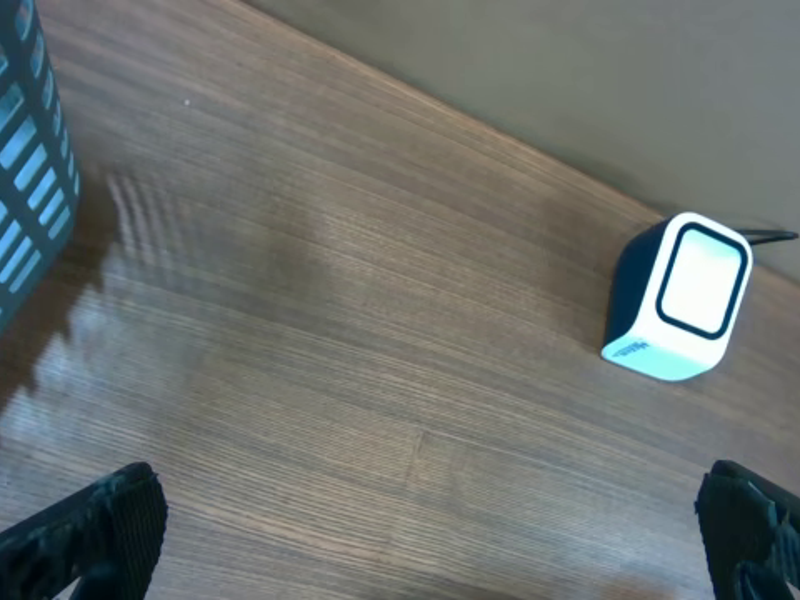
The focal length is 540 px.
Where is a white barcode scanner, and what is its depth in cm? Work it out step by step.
Location: (684, 272)
Edges: (650, 376), (701, 215)
Apparent size = sqrt((701 - 650)**2 + (376 - 215)**2) = 169 px
Actual size ~ 14.1 cm
Depth = focal length * actual size / apparent size = 540 * 14.1 / 169 = 45.1 cm
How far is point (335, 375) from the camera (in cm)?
39.2
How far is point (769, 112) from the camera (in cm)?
40.9
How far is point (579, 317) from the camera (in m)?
0.476
